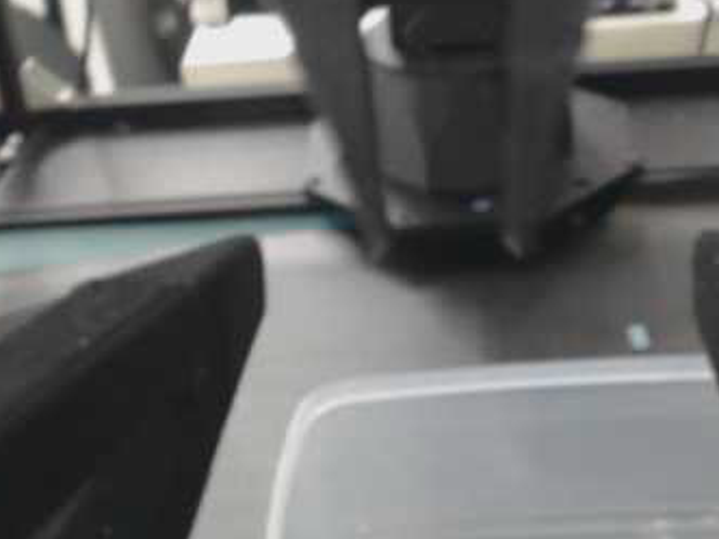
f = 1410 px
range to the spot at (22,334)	11.5 centimetres
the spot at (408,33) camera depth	71.3 centimetres
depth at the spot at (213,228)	78.9 centimetres
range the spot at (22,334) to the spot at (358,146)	25.0 centimetres
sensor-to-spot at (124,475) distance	13.1 centimetres
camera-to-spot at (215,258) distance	15.3 centimetres
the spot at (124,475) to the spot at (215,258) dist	3.1 centimetres
